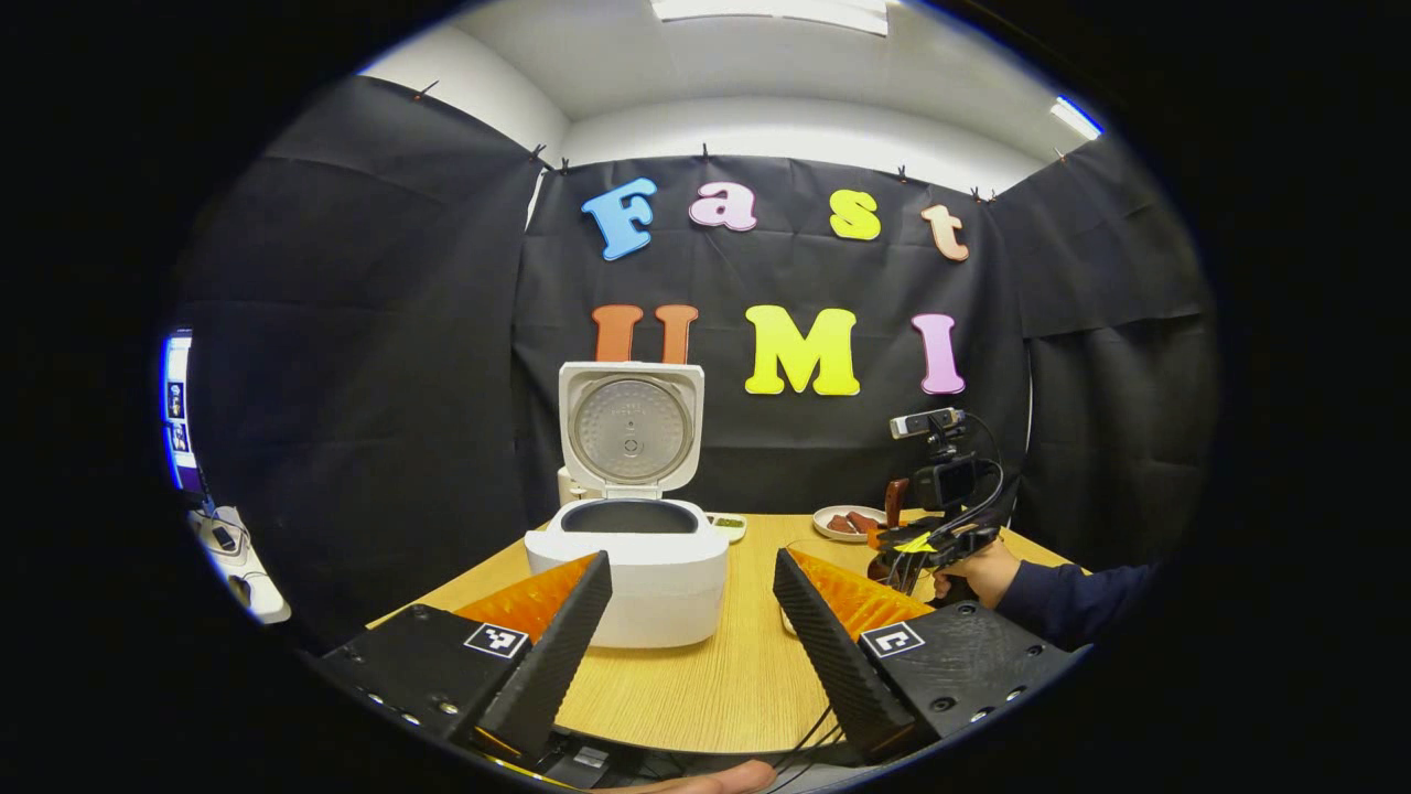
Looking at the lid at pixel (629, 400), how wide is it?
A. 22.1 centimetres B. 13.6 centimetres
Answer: A
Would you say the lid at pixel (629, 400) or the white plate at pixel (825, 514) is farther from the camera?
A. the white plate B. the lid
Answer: A
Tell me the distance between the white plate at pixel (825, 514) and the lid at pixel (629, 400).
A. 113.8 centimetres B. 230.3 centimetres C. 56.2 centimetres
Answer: C
